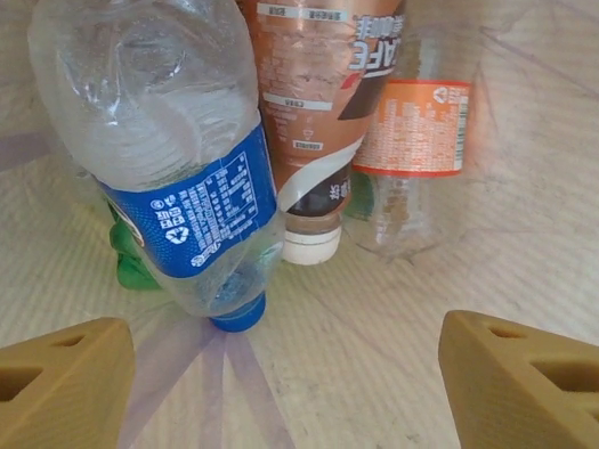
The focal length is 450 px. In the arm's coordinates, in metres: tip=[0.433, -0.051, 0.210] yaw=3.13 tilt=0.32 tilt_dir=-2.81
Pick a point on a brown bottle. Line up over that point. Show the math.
Brown bottle: pixel (310, 73)
Where the gripper would land: (231, 222)
Error right in the picture ≈ 0.031 m
Error up in the picture ≈ 0.044 m
Picture right, in the arm's axes = (cos(yaw), sin(yaw)) = (cos(3.13), sin(3.13)) = (-1.000, 0.012)
Picture up, in the arm's axes = (-sin(yaw), cos(yaw)) = (-0.012, -1.000)
Move = error right × picture right + error up × picture up = 0.031 × (-1.000, 0.012) + 0.044 × (-0.012, -1.000) = (-0.032, -0.044) m
New position = tip + move = (0.433, -0.051) + (-0.032, -0.044) = (0.401, -0.095) m
Distance to move = √((-0.032)² + (-0.044)²) = 0.054 m
Lined up before moving (within 0.02 m)? 0.054 ≥ 0.02, so no
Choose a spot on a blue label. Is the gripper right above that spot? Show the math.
Blue label: pixel (199, 219)
Where the gripper would land: (231, 222)
Error right in the picture ≈ -0.010 m
Error up in the picture ≈ 0.004 m
Picture right, in the arm's axes = (cos(yaw), sin(yaw)) = (cos(3.13), sin(3.13)) = (-1.000, 0.012)
Picture up, in the arm's axes = (-sin(yaw), cos(yaw)) = (-0.012, -1.000)
Move = error right × picture right + error up × picture up = -0.010 × (-1.000, 0.012) + 0.004 × (-0.012, -1.000) = (0.010, -0.004) m
New position = tip + move = (0.433, -0.051) + (0.010, -0.004) = (0.443, -0.055) m
Distance to move = √(0.010² + (-0.004)²) = 0.011 m
Lined up (within 0.02 m)? 0.011 < 0.02, so yes
